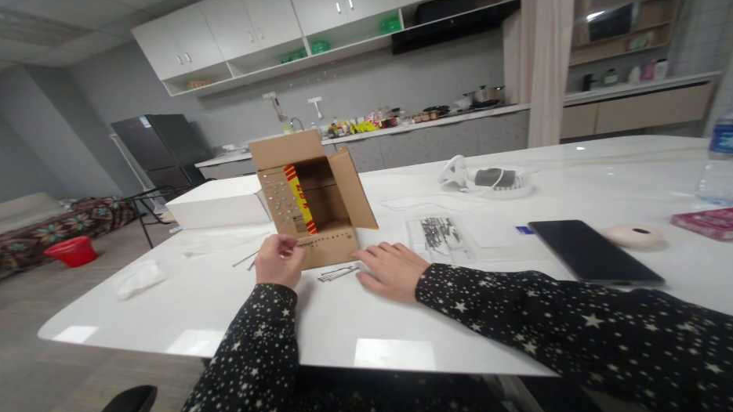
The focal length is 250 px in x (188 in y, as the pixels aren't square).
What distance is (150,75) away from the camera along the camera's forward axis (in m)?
2.131

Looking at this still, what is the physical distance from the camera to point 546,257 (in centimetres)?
42.7

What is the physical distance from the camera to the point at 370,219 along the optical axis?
1.458 feet

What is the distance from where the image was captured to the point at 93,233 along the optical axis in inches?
136.62

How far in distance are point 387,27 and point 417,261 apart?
2645mm

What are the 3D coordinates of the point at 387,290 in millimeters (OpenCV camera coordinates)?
(25, 152, 368)

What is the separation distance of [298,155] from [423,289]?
365 millimetres

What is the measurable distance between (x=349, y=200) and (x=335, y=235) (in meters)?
0.105

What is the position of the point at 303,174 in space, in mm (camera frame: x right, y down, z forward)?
(-173, -116, 651)

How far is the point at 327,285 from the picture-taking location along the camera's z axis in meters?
0.428

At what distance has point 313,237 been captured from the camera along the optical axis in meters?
0.500

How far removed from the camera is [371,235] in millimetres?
548

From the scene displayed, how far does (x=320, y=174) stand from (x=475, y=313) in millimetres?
462

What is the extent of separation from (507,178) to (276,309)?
58.2cm

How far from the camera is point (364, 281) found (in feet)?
1.339

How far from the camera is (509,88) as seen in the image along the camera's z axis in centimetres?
228.6

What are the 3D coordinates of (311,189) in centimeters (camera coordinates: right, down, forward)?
(-15.0, -6.0, 65.1)

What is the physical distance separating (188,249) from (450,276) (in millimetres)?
670
